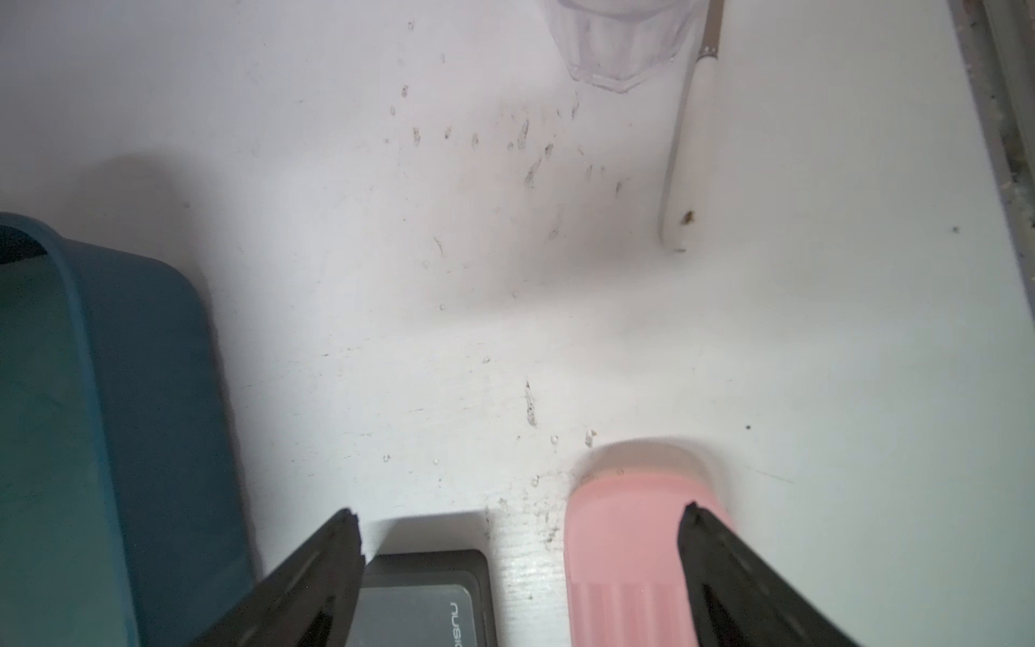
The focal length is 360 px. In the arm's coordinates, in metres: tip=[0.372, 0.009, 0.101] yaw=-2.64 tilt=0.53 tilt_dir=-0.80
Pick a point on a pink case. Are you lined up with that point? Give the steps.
Pink case: pixel (623, 567)
Spot straight below the gripper: (546, 437)
Error right in the image ≈ 0.035 m
Error up in the image ≈ -0.047 m
Image right, in the arm's axes = (cos(yaw), sin(yaw)) = (cos(-2.64), sin(-2.64)) = (-0.877, -0.481)
Image up, in the arm's axes = (-sin(yaw), cos(yaw)) = (0.481, -0.877)
Move = error right × image right + error up × image up = 0.035 × (-0.877, -0.481) + (-0.047) × (0.481, -0.877) = (-0.053, 0.024) m
Goal = tip + move = (0.372, 0.009) + (-0.053, 0.024) = (0.319, 0.033) m
Distance to move = √((-0.053)² + 0.024²) = 0.058 m
Lined up (within 0.02 m)? 0.058 ≥ 0.02, so no
